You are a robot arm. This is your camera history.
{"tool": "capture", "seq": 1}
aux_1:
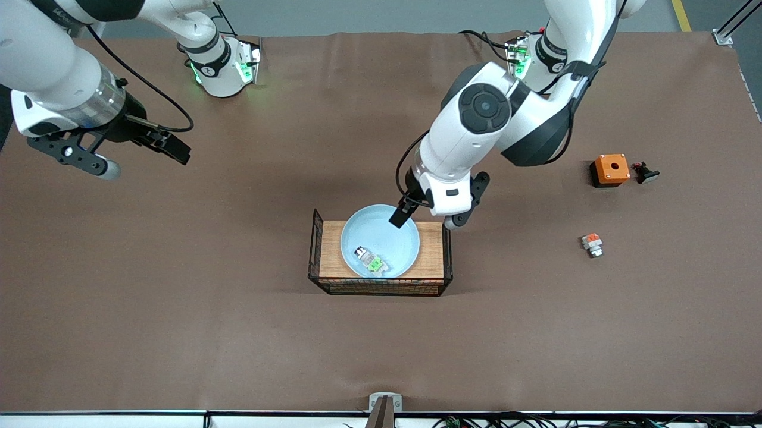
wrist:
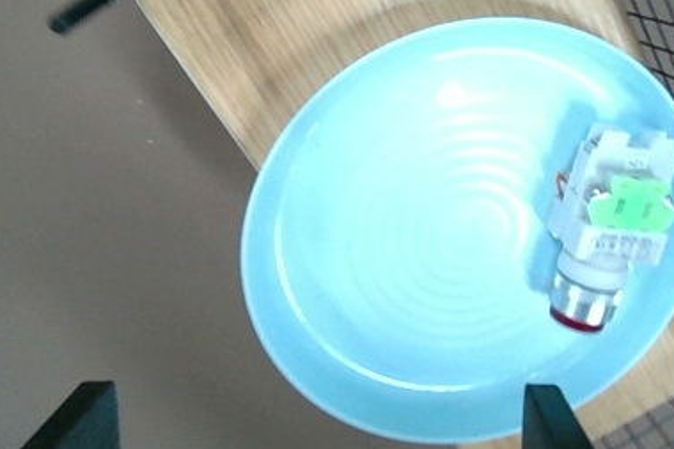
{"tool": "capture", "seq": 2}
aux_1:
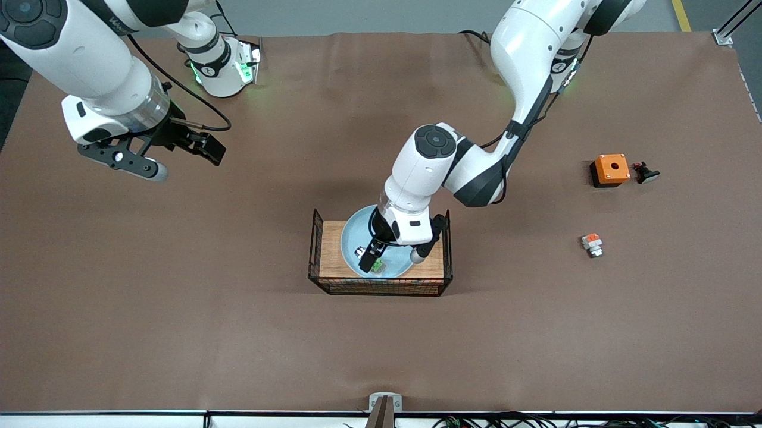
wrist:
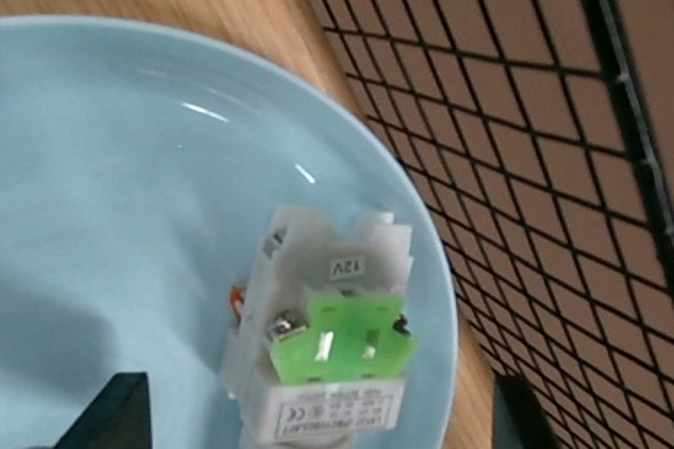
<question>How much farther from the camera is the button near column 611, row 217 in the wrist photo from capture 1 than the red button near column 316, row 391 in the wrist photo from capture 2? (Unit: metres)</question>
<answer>0.104 meters</answer>
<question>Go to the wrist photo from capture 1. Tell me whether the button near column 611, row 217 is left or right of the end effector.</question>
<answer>right</answer>
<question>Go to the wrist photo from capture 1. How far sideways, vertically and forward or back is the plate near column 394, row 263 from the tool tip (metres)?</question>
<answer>0.023 meters right, 0.009 meters up and 0.126 meters forward</answer>
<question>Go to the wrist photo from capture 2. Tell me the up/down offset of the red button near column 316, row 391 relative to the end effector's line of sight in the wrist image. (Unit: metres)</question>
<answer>0.012 meters up</answer>
